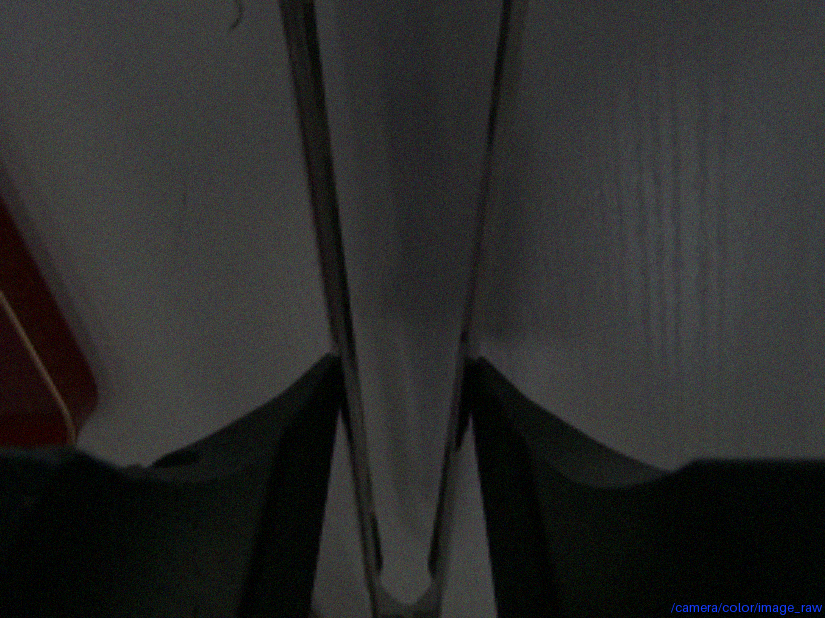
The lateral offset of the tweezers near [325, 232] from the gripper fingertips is 24mm left.
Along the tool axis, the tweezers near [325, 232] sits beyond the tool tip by 34mm.
